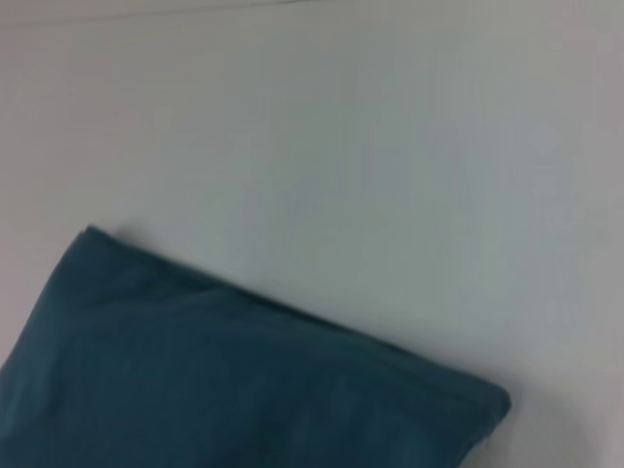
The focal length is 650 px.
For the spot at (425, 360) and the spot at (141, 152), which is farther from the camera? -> Given the spot at (425, 360) and the spot at (141, 152), the farther one from the lens is the spot at (141, 152).
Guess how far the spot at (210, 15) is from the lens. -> From the lens, the spot at (210, 15) is about 18.1 inches away.
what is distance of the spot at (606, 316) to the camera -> The distance between the camera and the spot at (606, 316) comes out to 10.6 inches.
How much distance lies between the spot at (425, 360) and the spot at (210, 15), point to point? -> The 3D distance between the spot at (425, 360) and the spot at (210, 15) comes to 11.6 inches.
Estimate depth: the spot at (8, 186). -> Seen from the camera, the spot at (8, 186) lies at a depth of 19.0 inches.
